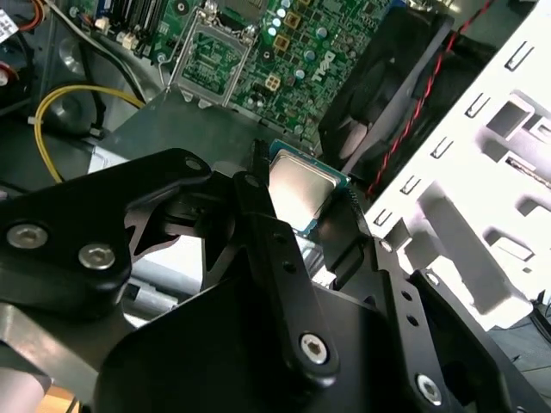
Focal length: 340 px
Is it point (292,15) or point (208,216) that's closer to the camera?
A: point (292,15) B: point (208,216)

B: point (208,216)

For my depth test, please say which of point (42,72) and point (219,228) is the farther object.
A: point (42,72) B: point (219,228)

A: point (42,72)

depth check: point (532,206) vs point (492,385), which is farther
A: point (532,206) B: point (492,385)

A: point (532,206)

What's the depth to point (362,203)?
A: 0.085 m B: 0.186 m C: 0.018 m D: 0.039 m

B: 0.186 m

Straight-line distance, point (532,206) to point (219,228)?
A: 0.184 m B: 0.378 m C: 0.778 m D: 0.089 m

B: 0.378 m

